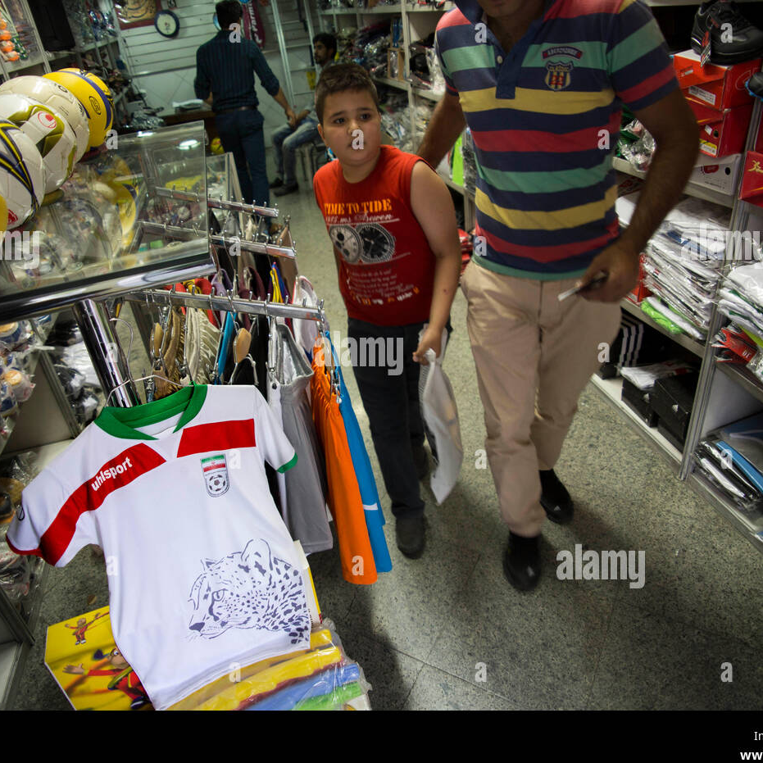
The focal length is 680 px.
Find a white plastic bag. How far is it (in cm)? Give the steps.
Pixel: (440, 422)
Endpoints: (444, 333), (447, 497)
Span in pixels = √((447 − 444)² + (497 − 333)²) = 164 px
Physical span ≈ 35.9 cm
Distance from the camera = focal length × physical span ÷ span in pixels = 680 × 35.9 ÷ 164 = 148.9 cm
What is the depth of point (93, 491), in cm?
113.1
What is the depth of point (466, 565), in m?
1.778
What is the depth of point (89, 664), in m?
1.295
